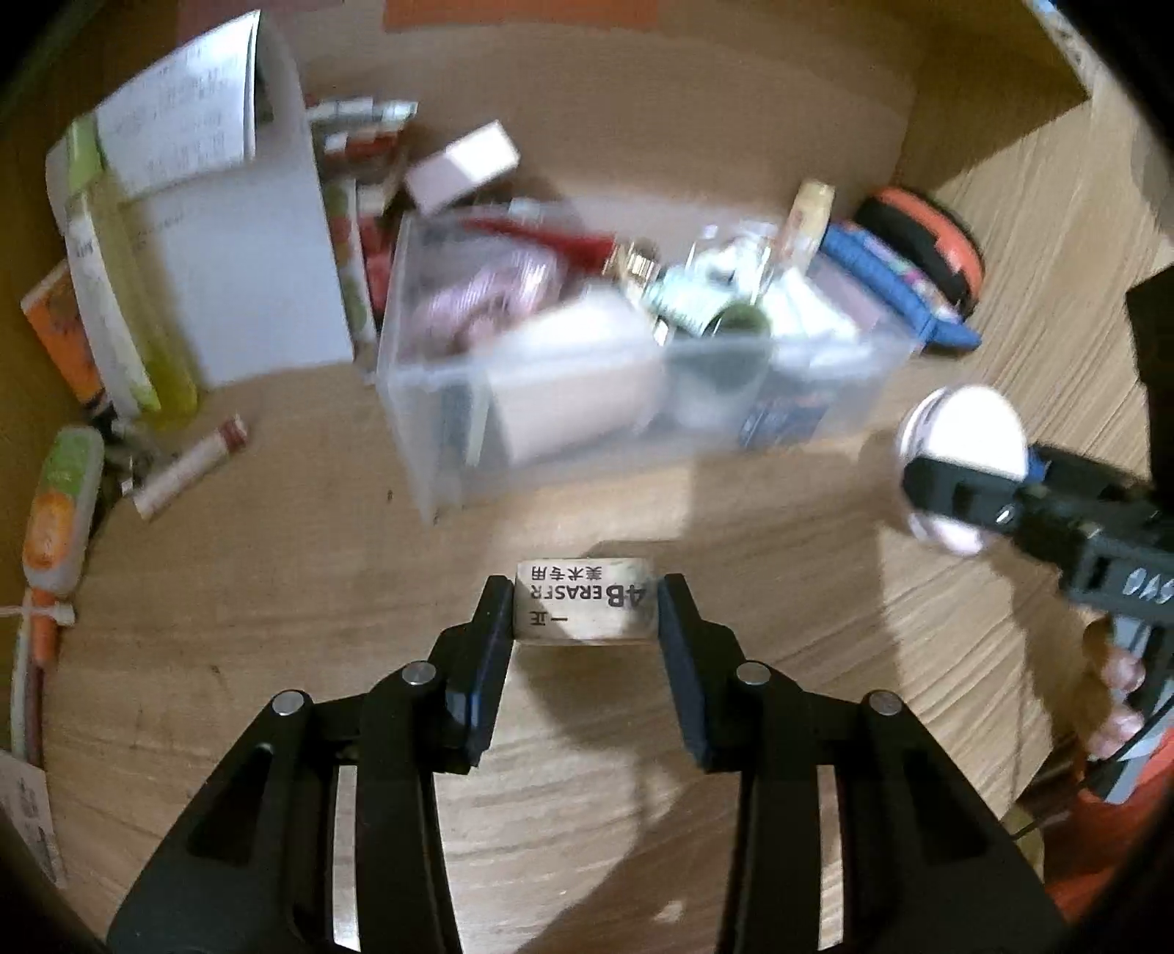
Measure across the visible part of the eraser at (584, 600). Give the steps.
True size ≈ 2.4 cm
Edges: (584, 558), (586, 645)
Apparent size = √((586 - 584)² + (645 - 558)²) = 87 px
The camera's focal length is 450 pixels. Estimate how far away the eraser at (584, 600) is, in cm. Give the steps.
Depth = focal length · true size / apparent size = 450 · 2.4 / 87 = 12.4 cm
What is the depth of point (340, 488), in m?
0.185
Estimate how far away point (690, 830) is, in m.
0.110
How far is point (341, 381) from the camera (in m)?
0.232
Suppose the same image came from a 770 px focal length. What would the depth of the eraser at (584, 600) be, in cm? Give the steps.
Depth = focal length · true size / apparent size = 770 · 2.4 / 87 = 21.2 cm
